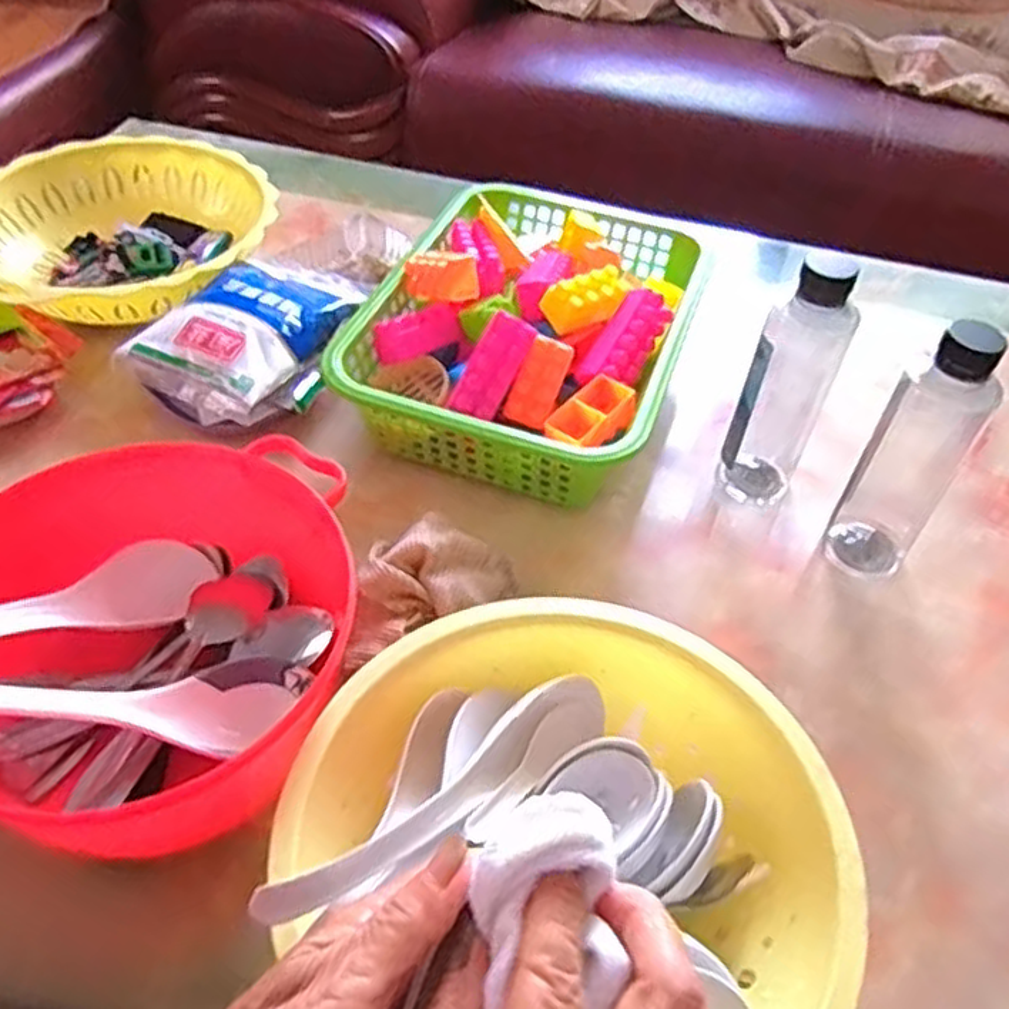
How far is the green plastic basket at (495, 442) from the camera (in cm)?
66.5
